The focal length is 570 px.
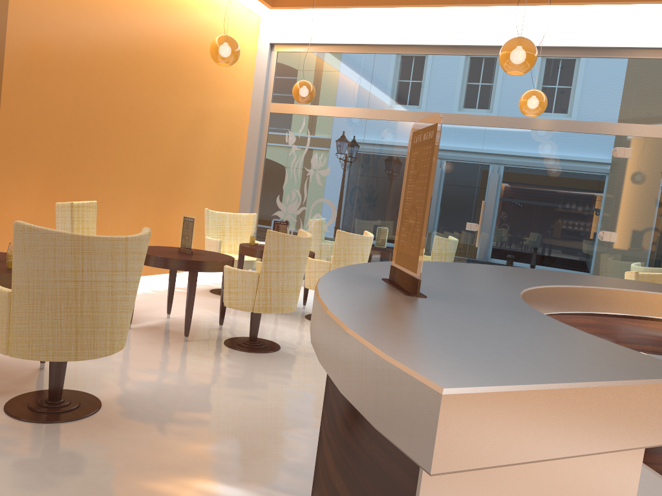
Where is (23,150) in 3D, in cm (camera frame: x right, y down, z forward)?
(-282, -89, 526)

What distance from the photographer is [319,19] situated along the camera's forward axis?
8152 millimetres

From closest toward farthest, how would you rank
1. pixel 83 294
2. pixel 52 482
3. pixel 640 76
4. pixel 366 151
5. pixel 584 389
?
pixel 584 389 < pixel 52 482 < pixel 83 294 < pixel 640 76 < pixel 366 151

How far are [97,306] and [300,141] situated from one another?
5.92m

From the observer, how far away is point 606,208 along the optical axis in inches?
270

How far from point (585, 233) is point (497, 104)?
1.94 meters

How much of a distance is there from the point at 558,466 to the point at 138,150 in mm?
6482

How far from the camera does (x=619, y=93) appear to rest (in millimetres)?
6769

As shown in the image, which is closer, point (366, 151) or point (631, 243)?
point (631, 243)

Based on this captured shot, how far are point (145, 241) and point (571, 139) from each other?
5.70 metres

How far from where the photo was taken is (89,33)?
574cm

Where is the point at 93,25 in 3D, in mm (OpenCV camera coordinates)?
(-2392, -2242, 5771)

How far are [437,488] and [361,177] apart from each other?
7.43 m

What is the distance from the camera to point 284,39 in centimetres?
838

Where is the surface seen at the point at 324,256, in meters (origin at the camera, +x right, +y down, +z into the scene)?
(-0.09, 0.13, 8.30)

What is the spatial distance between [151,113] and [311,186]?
2544 millimetres

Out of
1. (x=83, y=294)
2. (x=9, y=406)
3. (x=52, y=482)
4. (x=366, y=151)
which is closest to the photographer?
(x=52, y=482)

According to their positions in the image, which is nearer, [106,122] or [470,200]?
[106,122]

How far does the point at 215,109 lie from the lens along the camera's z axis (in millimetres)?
7840

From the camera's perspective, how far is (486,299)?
138cm

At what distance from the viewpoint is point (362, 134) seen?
26.4 ft

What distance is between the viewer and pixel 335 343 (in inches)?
35.9

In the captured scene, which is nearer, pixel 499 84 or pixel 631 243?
pixel 631 243
